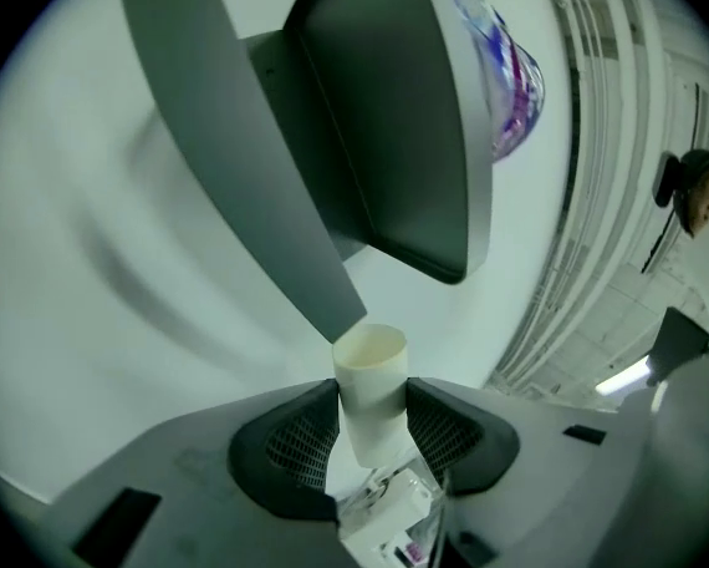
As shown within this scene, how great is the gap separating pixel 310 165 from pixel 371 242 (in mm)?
76

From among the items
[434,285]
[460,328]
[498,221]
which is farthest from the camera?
[460,328]

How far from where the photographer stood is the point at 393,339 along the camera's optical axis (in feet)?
0.342

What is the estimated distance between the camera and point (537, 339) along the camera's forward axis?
190.1 centimetres

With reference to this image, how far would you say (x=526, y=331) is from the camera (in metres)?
1.984

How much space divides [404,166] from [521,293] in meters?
1.202

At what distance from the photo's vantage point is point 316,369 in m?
0.192

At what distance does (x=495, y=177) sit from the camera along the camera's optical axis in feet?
0.765

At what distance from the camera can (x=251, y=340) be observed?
0.140 meters

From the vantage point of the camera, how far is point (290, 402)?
0.246 ft

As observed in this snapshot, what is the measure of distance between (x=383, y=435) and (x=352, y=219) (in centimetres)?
15.4

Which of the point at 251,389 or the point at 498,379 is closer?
the point at 251,389

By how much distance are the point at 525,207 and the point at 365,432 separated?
0.602 metres

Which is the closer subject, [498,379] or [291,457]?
[291,457]

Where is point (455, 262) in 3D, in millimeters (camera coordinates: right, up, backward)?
(49, 11, -84)

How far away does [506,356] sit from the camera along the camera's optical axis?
8.301ft

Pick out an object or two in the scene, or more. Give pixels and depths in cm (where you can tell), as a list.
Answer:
- holder (391, 121): 6.3 cm
- wrapped roll (510, 87)
- tube (373, 381): 9.2 cm

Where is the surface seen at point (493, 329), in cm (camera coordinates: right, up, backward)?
(61.6, -20.2, -70.0)
